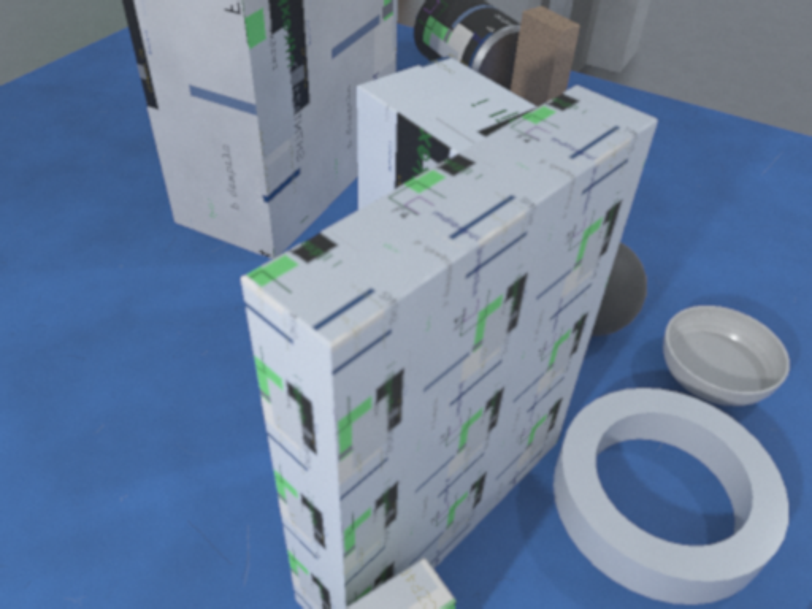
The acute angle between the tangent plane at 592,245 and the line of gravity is 0°.
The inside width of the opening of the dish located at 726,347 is 67 mm.
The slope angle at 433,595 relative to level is 0°.
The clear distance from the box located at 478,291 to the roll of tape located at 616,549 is 5 mm.
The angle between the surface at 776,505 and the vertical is 90°.
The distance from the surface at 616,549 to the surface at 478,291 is 174 mm.
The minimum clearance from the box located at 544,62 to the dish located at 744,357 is 245 mm.
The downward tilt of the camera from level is 44°.
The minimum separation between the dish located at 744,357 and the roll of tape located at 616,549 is 16 mm.
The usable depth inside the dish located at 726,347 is 17 mm.
